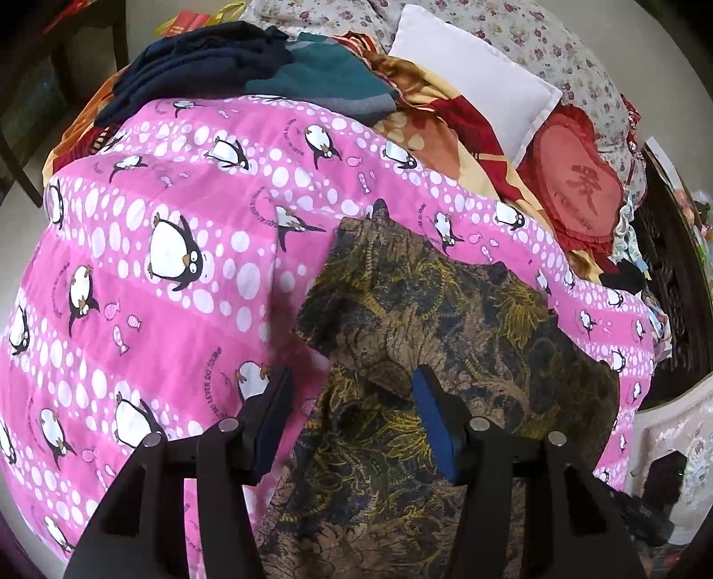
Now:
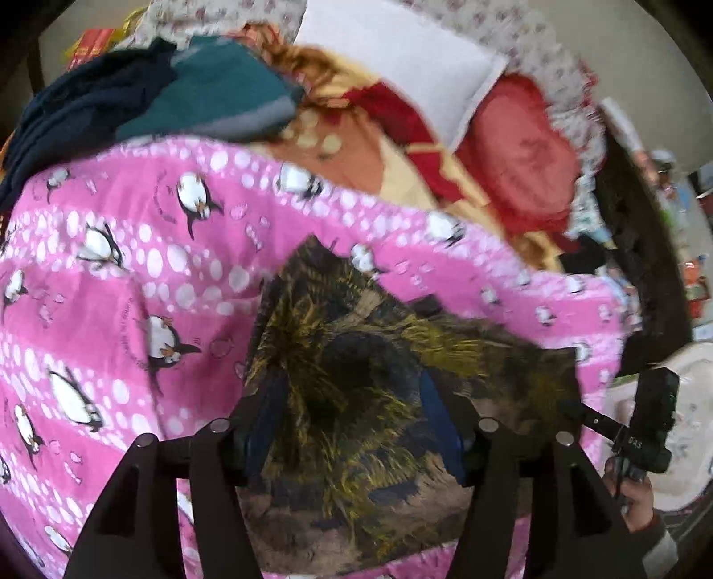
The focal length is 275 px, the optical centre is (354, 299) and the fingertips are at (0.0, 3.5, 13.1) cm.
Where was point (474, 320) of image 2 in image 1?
[532, 288]
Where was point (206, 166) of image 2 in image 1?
[328, 124]
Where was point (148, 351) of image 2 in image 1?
[277, 220]
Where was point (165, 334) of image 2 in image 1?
[290, 217]
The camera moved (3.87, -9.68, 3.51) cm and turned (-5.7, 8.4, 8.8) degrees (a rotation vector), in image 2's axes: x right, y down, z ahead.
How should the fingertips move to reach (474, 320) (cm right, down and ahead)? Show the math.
Match in image 1: (532, 288)
Lens distortion: too large to triangulate
Estimated depth ≈ 27.7 cm
Right of the camera ≈ 13.1 cm
Down from the camera ≈ 2.3 cm
From the fingertips = (right, down, depth) - fingertips = (13.1, 2.3, 27.7) - (0.0, 3.5, 13.1) = (13.1, -1.2, 14.6) cm
Would the fingertips close on that exact spot? no
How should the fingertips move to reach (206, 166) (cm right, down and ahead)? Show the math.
Match in image 1: (328, 124)
Lens distortion: too large to triangulate
Estimated depth ≈ 21.0 cm
Right of the camera ≈ -14.0 cm
Down from the camera ≈ -12.6 cm
From the fingertips = (right, down, depth) - fingertips = (-14.0, -12.6, 21.0) - (0.0, 3.5, 13.1) = (-14.0, -16.1, 7.9) cm
Would the fingertips close on that exact spot? no
